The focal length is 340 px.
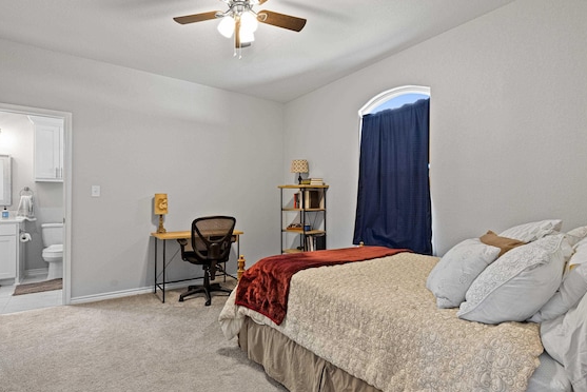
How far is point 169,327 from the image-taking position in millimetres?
2984

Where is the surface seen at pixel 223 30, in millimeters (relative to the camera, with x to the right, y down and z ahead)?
(-485, -1154, 2364)

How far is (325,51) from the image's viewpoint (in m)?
3.44

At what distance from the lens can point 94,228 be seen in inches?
146

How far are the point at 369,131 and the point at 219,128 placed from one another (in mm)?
2038

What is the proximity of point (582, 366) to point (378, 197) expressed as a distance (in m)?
2.73

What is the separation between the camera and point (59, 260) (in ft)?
15.5

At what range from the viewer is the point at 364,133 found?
3907 mm

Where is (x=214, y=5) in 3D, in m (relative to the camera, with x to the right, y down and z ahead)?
(-0.63, -1.50, 2.69)

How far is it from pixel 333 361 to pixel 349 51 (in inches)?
114

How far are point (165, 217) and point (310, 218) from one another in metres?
1.89

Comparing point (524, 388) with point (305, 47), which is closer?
point (524, 388)

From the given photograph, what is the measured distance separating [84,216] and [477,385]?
12.6ft

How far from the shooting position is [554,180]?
2416mm

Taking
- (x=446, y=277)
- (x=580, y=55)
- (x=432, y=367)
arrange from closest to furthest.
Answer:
(x=432, y=367) → (x=446, y=277) → (x=580, y=55)

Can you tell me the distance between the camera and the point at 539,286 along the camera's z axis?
1278mm

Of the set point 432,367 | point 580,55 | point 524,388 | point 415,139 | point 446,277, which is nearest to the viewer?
point 524,388

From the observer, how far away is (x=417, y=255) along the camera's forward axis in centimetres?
283

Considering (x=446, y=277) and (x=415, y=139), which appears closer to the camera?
(x=446, y=277)

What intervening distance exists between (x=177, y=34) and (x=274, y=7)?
979mm

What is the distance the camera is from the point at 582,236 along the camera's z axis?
194cm

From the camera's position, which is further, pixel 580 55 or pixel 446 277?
pixel 580 55

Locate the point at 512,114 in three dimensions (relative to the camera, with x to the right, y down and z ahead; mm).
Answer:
(1656, -618, 2645)
